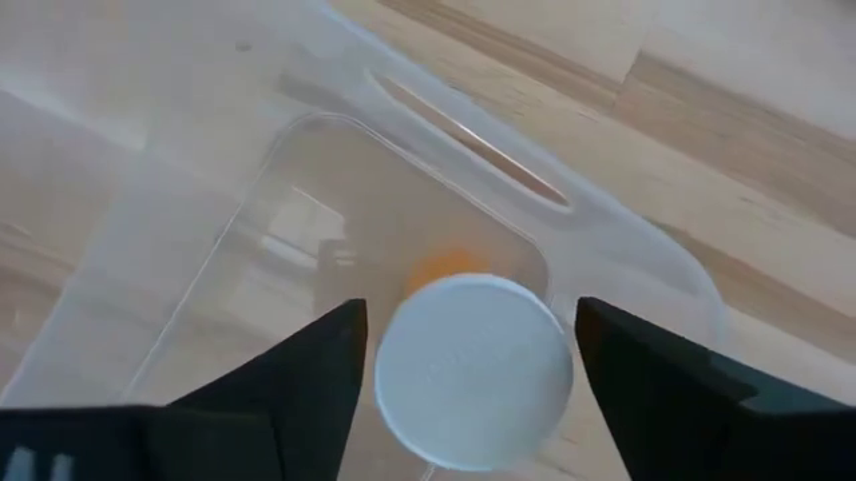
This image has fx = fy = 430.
What two moves in the plane perpendicular to the gripper's axis would put the TCP in line with the white-capped orange medicine bottle @ (467, 368) (cm)? Reply in plain English. The planar move that aligns the end effector with the white-capped orange medicine bottle @ (467, 368) is 0.4 cm to the left and 0.6 cm down.
